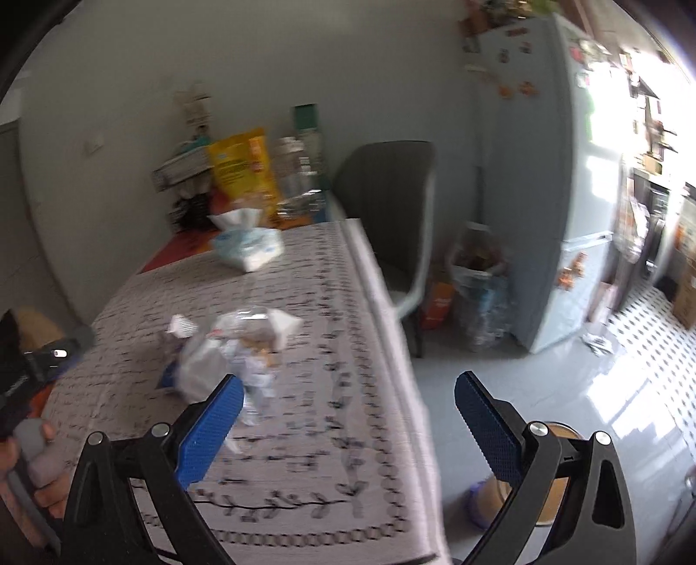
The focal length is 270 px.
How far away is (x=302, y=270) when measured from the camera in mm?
450

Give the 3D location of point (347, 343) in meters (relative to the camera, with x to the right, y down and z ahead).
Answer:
(0.000, 0.050, 0.296)

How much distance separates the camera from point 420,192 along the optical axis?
28.26 inches

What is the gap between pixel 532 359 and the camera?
3.328ft

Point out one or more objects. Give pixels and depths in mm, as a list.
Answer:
- fridge (543, 196): 732 mm
- full bag (479, 278): 989 mm

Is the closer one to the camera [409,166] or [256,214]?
[256,214]

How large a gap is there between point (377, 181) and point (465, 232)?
0.498 meters

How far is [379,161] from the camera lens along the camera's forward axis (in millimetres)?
901

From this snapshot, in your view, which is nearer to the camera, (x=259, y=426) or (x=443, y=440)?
(x=259, y=426)

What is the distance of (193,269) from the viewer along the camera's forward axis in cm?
54.7

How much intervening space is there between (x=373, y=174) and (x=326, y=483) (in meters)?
0.980

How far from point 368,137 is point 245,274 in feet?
2.682

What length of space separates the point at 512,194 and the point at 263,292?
1.044 metres

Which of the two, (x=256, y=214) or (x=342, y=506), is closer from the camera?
(x=342, y=506)

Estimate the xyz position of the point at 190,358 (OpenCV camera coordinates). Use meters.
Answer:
(-0.145, 0.055, 0.212)

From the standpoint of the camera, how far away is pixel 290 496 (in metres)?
0.162

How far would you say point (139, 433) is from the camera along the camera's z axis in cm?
20.8

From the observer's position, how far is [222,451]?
19.8cm
